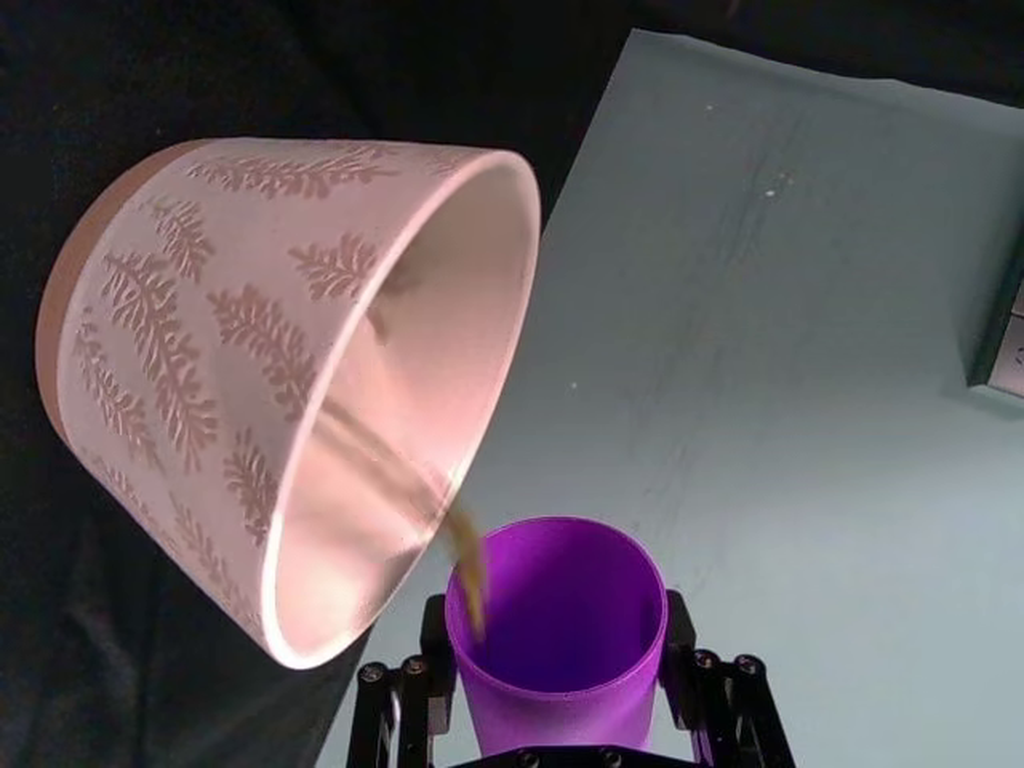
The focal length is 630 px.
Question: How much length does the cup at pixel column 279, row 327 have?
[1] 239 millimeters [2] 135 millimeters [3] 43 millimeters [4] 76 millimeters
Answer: [2] 135 millimeters

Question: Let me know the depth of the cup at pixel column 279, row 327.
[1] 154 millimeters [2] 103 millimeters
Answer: [2] 103 millimeters

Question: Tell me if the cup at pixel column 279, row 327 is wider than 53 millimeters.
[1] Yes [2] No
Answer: [1] Yes

